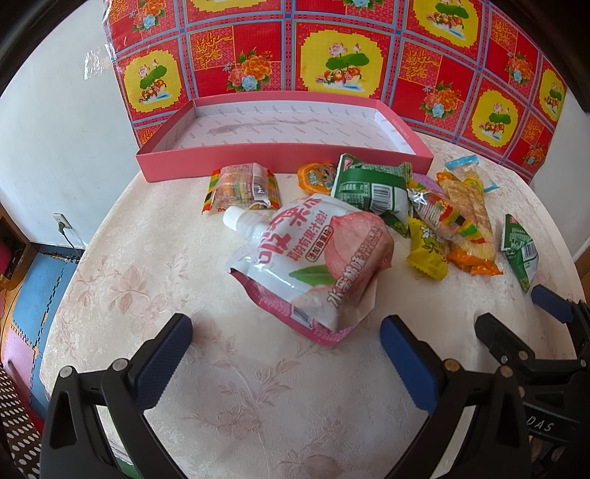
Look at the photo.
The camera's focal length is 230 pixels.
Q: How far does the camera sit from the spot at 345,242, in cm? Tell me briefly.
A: Depth: 10.8 cm.
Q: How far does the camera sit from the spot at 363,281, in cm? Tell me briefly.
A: Depth: 9.6 cm.
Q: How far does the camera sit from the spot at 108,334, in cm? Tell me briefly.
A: Depth: 10.2 cm.
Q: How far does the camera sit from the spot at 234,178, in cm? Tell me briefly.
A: Depth: 15.1 cm.
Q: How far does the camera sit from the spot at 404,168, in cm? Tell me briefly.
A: Depth: 13.9 cm.
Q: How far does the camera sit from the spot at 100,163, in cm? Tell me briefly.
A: Depth: 36.9 cm.
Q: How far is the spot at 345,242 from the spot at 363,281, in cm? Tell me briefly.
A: Best guess: 2.2 cm.
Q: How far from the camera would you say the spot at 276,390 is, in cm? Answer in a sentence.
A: Its depth is about 9.3 cm.
